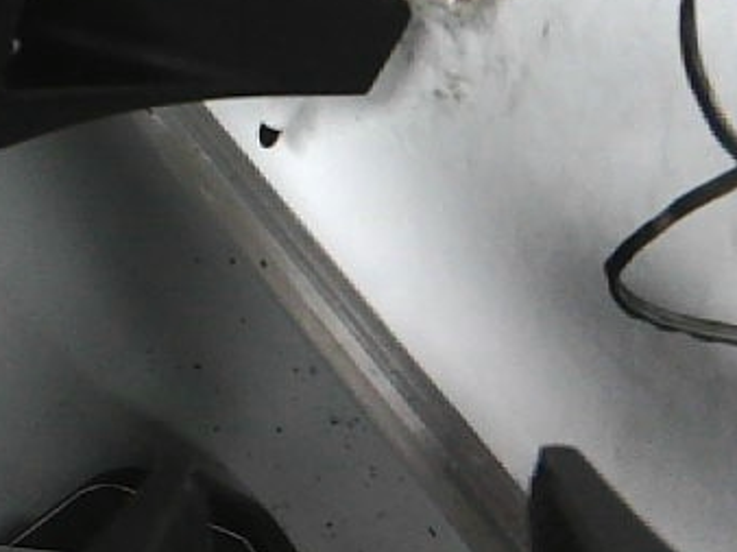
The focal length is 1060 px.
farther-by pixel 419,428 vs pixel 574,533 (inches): 6
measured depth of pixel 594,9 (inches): 7
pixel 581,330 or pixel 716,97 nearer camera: pixel 716,97
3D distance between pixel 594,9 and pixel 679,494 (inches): 4
